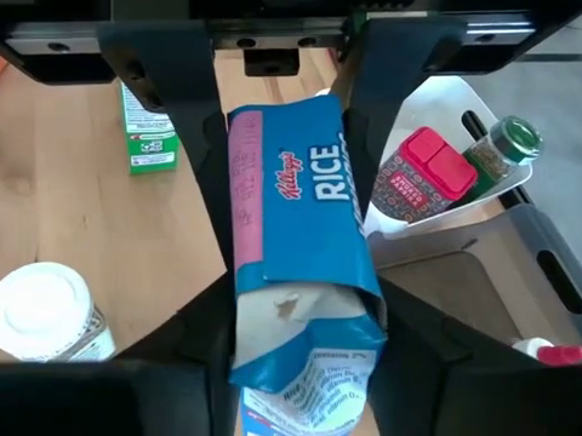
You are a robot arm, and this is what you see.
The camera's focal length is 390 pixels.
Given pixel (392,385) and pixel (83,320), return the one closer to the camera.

pixel (392,385)

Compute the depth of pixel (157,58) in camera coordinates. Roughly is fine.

4 inches

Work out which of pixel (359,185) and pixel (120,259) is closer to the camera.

pixel (359,185)

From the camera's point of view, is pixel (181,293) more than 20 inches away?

no

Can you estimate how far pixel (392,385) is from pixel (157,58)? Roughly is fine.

4 inches

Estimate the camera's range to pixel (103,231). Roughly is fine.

12 inches

